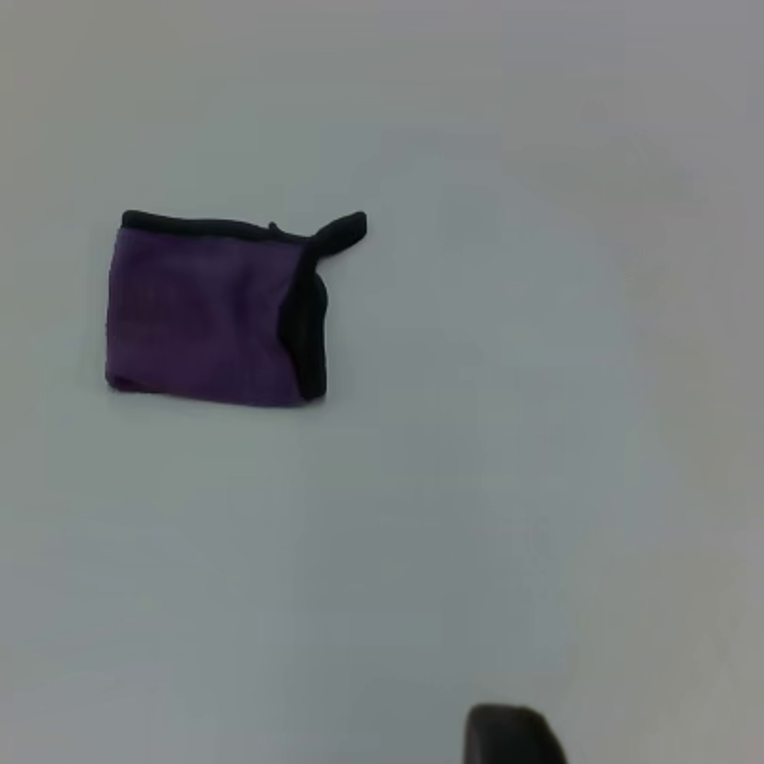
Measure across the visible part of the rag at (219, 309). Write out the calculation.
Real size ≈ 11.4 cm
Edges: (108, 308), (325, 310)
Size in the image = √((325 - 108)² + (310 - 308)²) = 217 px
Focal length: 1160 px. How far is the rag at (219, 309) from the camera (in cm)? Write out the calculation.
Distance = focal length · real size / size in the image = 1160 · 11.4 / 217 = 60.9 cm
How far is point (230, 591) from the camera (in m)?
0.531
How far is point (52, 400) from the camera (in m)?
0.584
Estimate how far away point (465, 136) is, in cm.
68.3
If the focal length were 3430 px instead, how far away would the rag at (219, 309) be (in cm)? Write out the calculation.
Distance = focal length · real size / size in the image = 3430 · 11.4 / 217 = 180.2 cm
